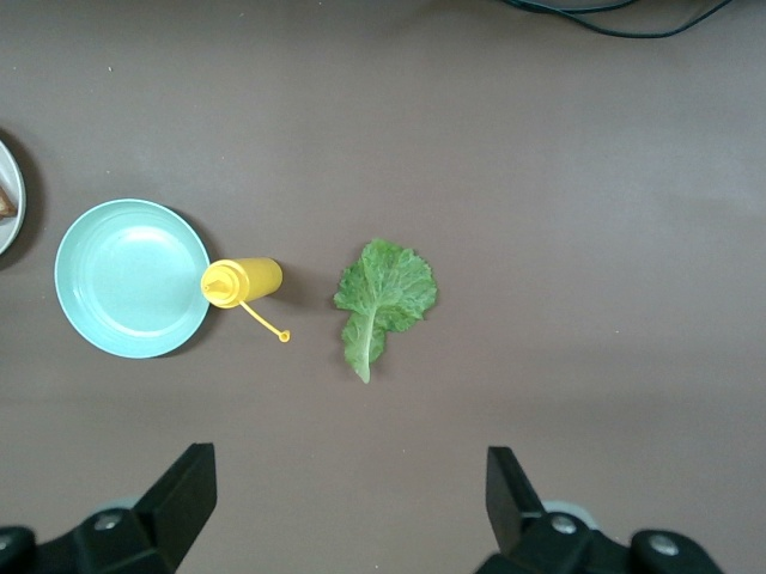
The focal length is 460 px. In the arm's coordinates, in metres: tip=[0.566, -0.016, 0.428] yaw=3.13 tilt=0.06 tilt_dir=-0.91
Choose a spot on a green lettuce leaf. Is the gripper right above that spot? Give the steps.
Green lettuce leaf: pixel (387, 289)
Where the gripper would land: (385, 312)
Gap right in the image ≈ 0.002 m
Gap up in the image ≈ 0.029 m
Image right, in the arm's axes = (cos(yaw), sin(yaw)) = (cos(3.13), sin(3.13)) = (-1.000, 0.012)
Image up, in the arm's axes = (-sin(yaw), cos(yaw)) = (-0.012, -1.000)
Move = gap right * image right + gap up * image up = 0.002 * (-1.000, 0.012) + 0.029 * (-0.012, -1.000) = (-0.002, -0.029) m
Goal = tip + move = (0.566, -0.016) + (-0.002, -0.029) = (0.564, -0.045) m
Length of the move = sqrt((-0.002)^2 + (-0.029)^2) = 0.029 m
Lined up (within 0.02 m)? 0.029 >= 0.02, so no
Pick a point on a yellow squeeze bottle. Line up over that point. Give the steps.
Yellow squeeze bottle: pixel (232, 281)
Where the gripper would land: (385, 312)
Gap right in the image ≈ -0.142 m
Gap up in the image ≈ 0.048 m
Image right, in the arm's axes = (cos(yaw), sin(yaw)) = (cos(3.13), sin(3.13)) = (-1.000, 0.012)
Image up, in the arm's axes = (-sin(yaw), cos(yaw)) = (-0.012, -1.000)
Move = gap right * image right + gap up * image up = -0.142 * (-1.000, 0.012) + 0.048 * (-0.012, -1.000) = (0.141, -0.050) m
Goal = tip + move = (0.566, -0.016) + (0.141, -0.050) = (0.707, -0.066) m
Length of the move = sqrt(0.141^2 + (-0.050)^2) = 0.150 m
Lined up already (within 0.02 m)? 0.150 >= 0.02, so no
